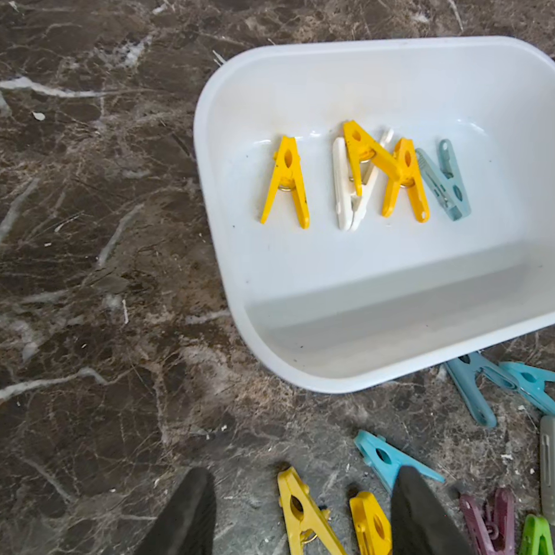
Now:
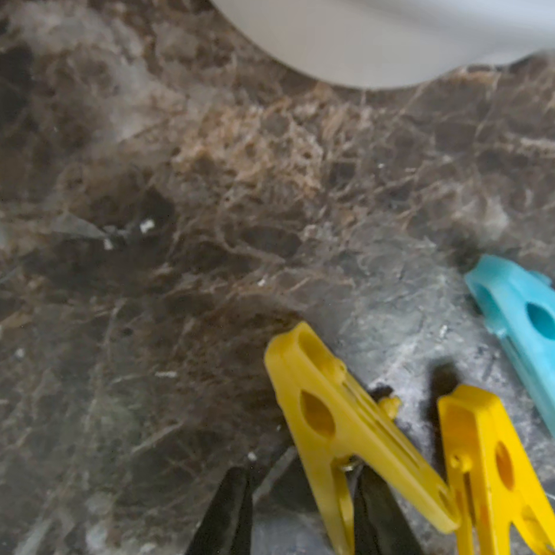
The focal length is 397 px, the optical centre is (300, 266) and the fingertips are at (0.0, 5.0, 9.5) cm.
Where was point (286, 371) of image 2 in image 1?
[286, 486]
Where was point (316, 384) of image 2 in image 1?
[297, 492]
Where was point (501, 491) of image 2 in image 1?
[379, 540]
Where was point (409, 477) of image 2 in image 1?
[334, 543]
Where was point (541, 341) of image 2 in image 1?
[384, 465]
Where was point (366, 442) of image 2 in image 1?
[316, 522]
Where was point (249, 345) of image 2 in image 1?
[264, 480]
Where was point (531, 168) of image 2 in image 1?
[373, 392]
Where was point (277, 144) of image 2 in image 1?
[275, 390]
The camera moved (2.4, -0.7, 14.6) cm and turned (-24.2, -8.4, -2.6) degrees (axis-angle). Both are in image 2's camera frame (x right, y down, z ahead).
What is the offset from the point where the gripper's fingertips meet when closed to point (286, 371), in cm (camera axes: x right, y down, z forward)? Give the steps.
Match in image 1: (286, 486)
Lens distortion: small, but non-square pixels can throw off triangulation
Depth ≈ 8.3 cm
Right of the camera = (x - centre x) · depth / focal length = (286 - 300) · 8.3 / 397 = -0.3 cm
Down from the camera = (y - centre y) · depth / focal length = (371 - 266) · 8.3 / 397 = 2.2 cm
Offset = (right, down, depth) - fingertips = (-0.3, 2.2, 8.3) - (0.0, 5.0, 9.5) = (-0.3, -2.8, -1.2) cm
Between the fingers? no
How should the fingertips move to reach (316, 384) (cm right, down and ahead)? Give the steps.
Match in image 1: (297, 492)
Lens distortion: small, but non-square pixels can throw off triangulation
Depth ≈ 8.3 cm
Right of the camera ≈ 0.3 cm
Down from the camera ≈ 2.3 cm
Offset = (right, down, depth) - fingertips = (0.3, 2.3, 8.3) - (0.0, 5.0, 9.5) = (0.3, -2.7, -1.2) cm
Between the fingers? no
